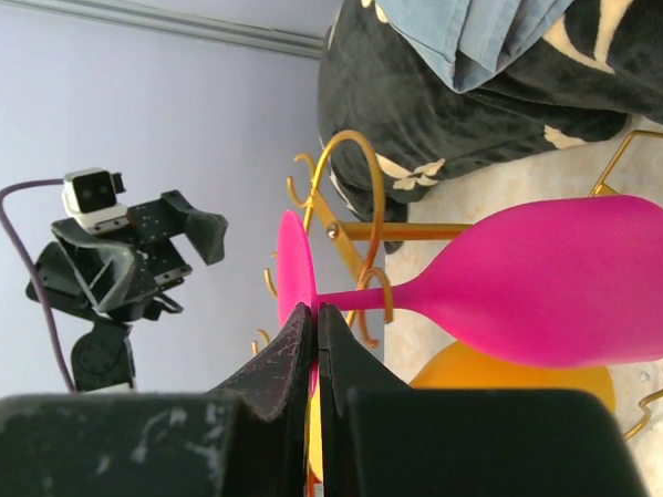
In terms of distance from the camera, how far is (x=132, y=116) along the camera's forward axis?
761 mm

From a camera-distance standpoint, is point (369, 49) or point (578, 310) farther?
point (369, 49)

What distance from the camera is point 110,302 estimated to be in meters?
0.386

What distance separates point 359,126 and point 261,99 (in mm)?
339

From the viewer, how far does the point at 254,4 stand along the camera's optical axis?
0.760 metres

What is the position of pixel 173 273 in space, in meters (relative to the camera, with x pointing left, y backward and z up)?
(0.166, -0.453, -0.027)

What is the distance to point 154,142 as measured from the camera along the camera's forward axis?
2.537ft

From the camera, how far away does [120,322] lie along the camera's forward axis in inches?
19.03

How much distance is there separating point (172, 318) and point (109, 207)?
0.355 m

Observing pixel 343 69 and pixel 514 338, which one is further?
pixel 343 69

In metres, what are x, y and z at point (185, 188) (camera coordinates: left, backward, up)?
(0.266, -0.790, 0.109)

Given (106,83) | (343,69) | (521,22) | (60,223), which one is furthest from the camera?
(106,83)

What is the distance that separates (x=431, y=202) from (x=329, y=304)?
61.9 centimetres

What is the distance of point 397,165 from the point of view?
1.982 feet

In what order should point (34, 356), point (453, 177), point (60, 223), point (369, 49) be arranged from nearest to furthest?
point (60, 223), point (369, 49), point (453, 177), point (34, 356)

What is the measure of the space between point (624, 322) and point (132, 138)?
789mm

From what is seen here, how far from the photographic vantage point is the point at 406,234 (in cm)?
24.8

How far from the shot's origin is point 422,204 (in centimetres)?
75.0

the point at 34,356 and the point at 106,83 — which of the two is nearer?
the point at 34,356

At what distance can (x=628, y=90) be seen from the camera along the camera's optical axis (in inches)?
13.23

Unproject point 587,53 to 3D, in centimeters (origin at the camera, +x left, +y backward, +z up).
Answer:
(-19.0, -31.9, 14.4)

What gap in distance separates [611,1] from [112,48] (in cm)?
76.0

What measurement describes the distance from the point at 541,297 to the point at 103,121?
31.09 inches
